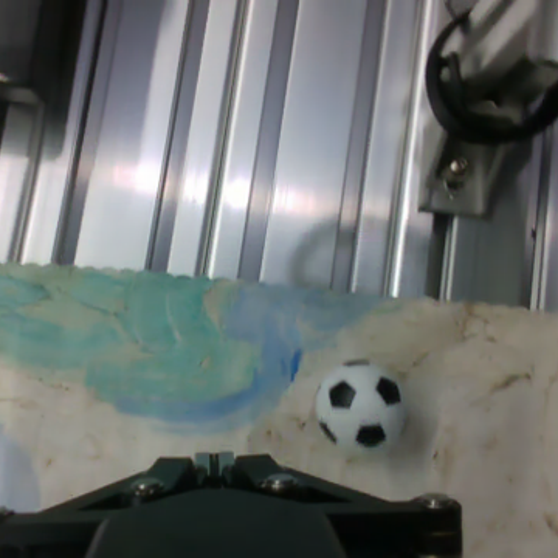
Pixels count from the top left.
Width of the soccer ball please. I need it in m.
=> 0.032 metres
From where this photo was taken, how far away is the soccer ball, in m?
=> 0.255 metres
